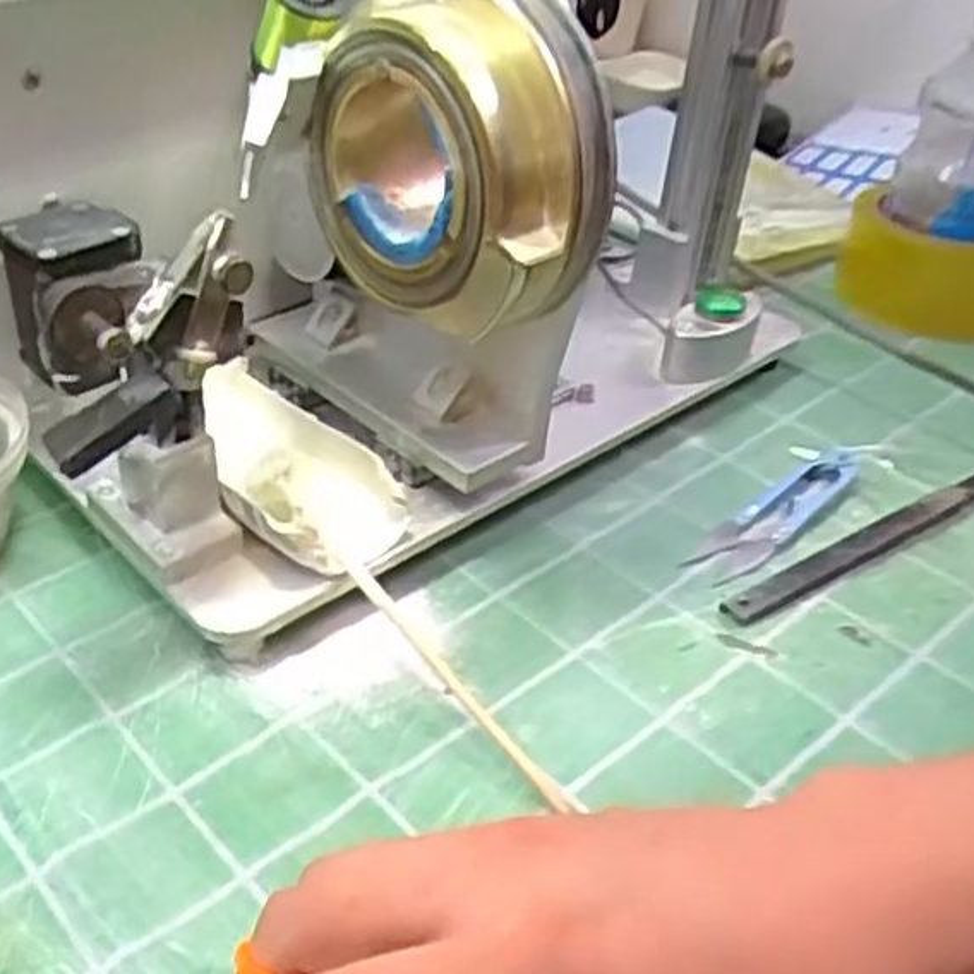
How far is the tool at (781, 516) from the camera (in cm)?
44.5
